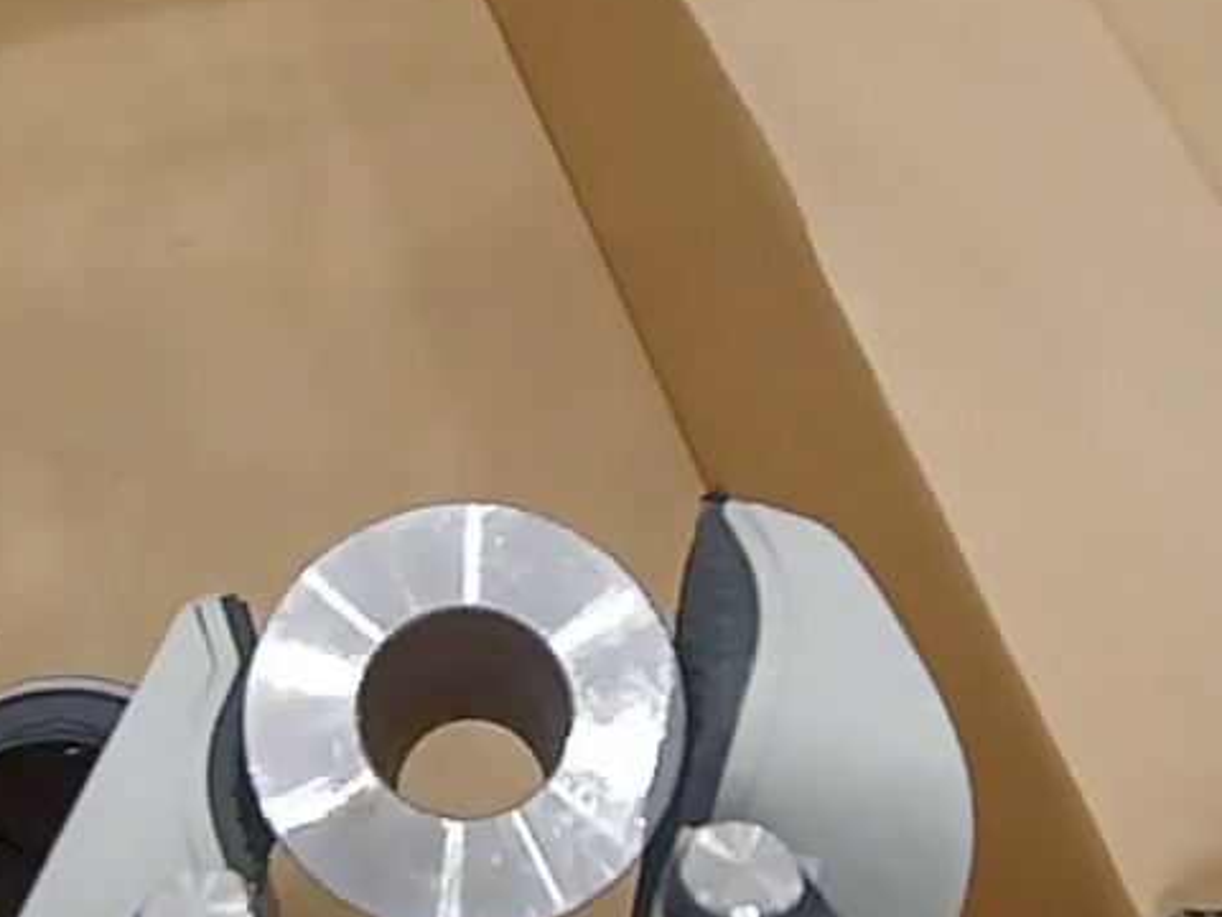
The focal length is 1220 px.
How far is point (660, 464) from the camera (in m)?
0.26
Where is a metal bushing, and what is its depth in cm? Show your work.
Location: (444, 612)
Opposite edges: (260, 636), (660, 801)
Apparent size = √((660 − 260)² + (801 − 636)²) = 433 px
Actual size ≈ 3.8 cm
Distance from the camera = focal length × actual size / apparent size = 1220 × 3.8 / 433 = 10.7 cm
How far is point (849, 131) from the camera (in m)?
0.23
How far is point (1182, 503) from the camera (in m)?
0.23
